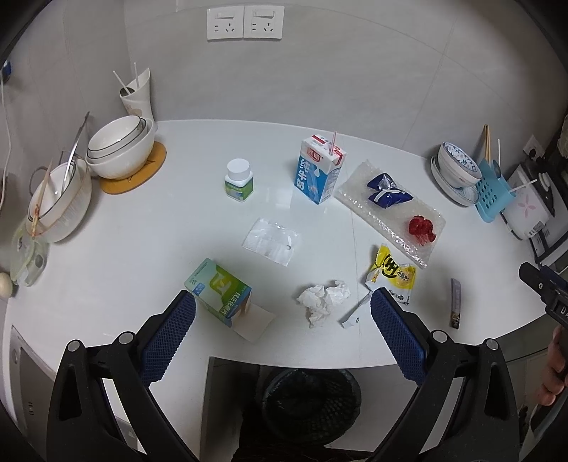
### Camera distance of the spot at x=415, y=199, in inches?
17.0 in

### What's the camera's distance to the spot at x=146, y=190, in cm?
38.5 cm

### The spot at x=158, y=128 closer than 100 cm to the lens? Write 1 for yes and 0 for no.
1

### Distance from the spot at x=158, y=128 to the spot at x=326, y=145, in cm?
49.9 cm

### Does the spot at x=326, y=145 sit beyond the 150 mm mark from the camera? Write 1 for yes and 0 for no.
1

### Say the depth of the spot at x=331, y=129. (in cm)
54.1 cm

